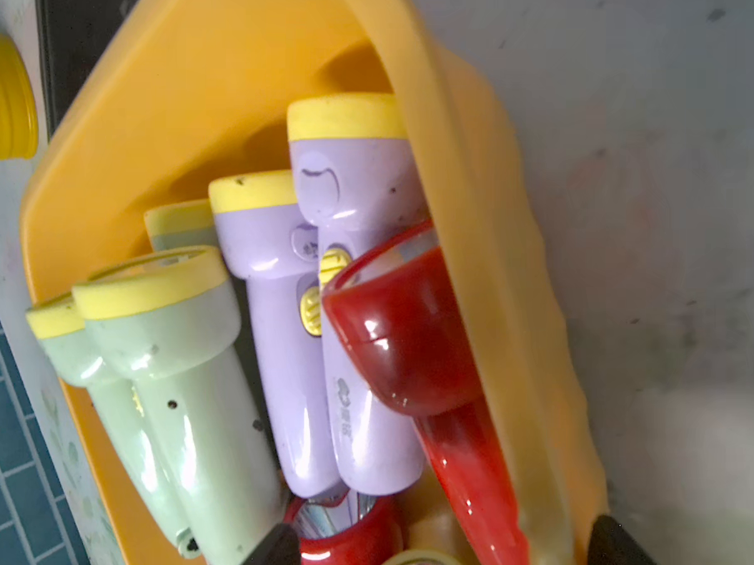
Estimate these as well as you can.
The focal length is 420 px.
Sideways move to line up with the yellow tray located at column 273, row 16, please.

Roughly 38mm to the left.

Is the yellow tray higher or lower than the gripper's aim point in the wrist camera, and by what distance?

Jog 98mm up.

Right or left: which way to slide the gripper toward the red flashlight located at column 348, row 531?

Looks like left.

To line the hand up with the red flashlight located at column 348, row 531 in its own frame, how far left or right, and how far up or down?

Move 28mm to the left and 44mm down.

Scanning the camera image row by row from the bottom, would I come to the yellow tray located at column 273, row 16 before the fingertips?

No.

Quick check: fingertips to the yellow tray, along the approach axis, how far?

The yellow tray: 53mm.

